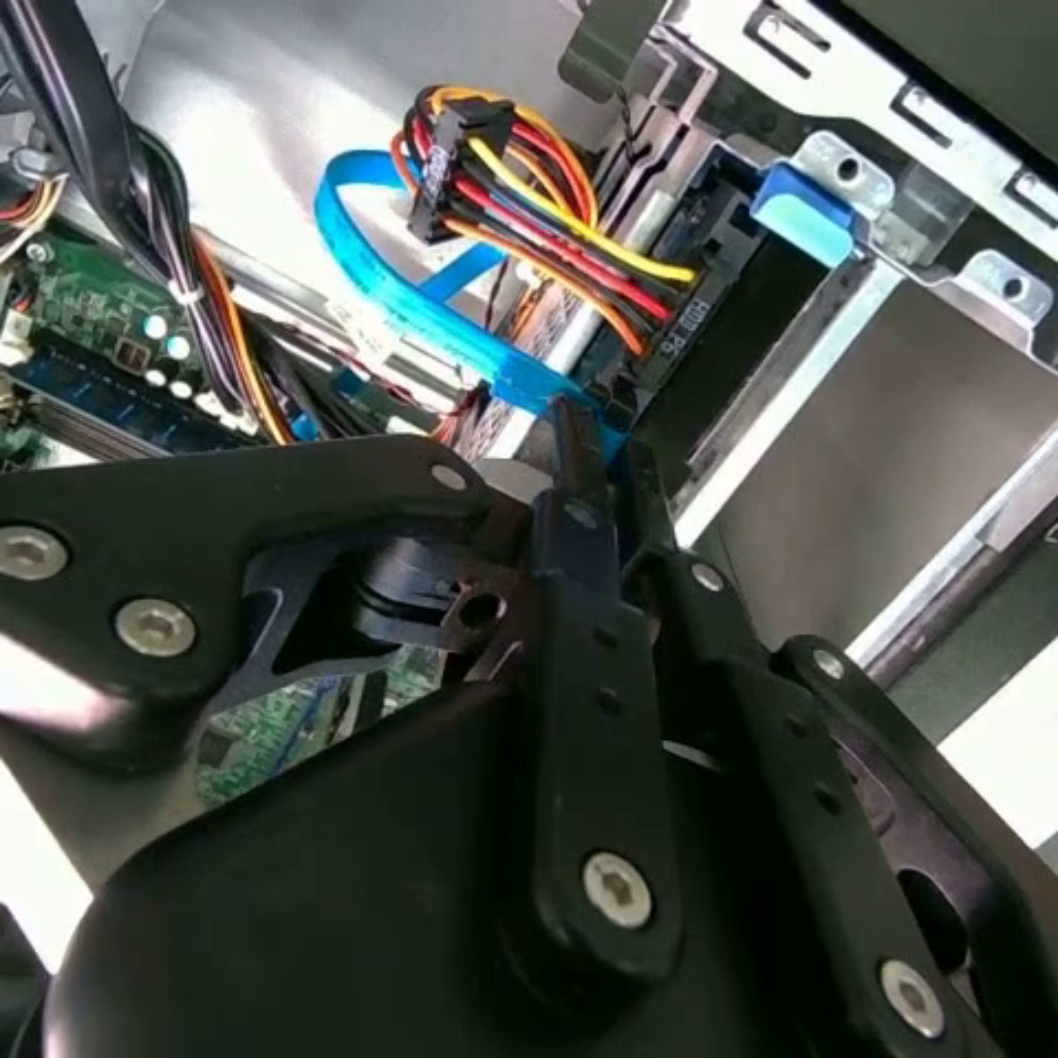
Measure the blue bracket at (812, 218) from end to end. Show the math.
True size ≈ 1.7 cm
Edge pixels: (764, 188), (855, 246)
Apparent size = √((855 − 764)² + (246 − 188)²) = 108 px
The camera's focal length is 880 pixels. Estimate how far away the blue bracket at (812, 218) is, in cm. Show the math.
Distance from the camera = focal length × true size / apparent size = 880 × 1.7 / 108 = 13.9 cm
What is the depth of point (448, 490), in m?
0.113
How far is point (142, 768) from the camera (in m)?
0.072
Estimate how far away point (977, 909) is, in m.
0.096
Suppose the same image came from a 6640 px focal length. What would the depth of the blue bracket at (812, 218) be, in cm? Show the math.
Distance from the camera = focal length × true size / apparent size = 6640 × 1.7 / 108 = 104.5 cm
